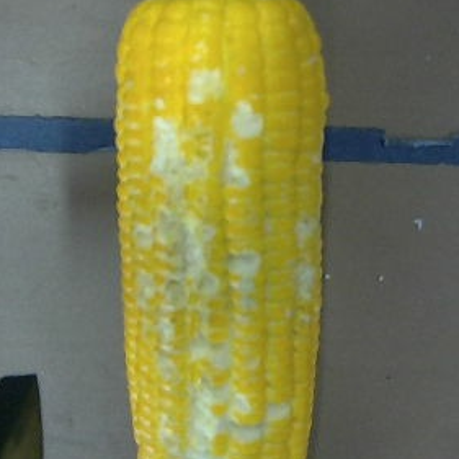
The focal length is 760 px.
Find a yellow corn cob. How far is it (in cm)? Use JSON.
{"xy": [219, 71], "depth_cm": 16.1}
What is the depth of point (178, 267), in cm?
16.8
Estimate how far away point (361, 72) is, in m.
0.21
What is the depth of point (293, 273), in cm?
17.2
